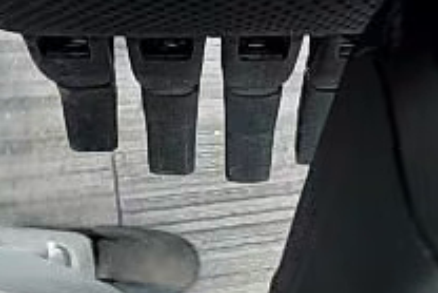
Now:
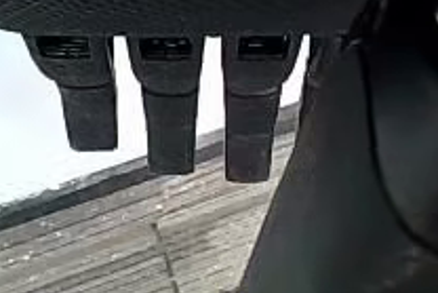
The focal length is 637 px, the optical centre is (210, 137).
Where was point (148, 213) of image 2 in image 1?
hidden
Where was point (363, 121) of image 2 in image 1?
on the gripper
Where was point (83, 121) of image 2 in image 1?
on the gripper
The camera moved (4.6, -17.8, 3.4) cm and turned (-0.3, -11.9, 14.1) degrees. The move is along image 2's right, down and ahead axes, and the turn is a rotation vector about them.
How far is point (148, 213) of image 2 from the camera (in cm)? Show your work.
In image 1: hidden, so can't triangulate
Estimated depth ≈ 57.2 cm
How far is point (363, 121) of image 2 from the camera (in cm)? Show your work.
In image 1: it moves with the camera, so can't triangulate
Estimated depth ≈ 6.1 cm
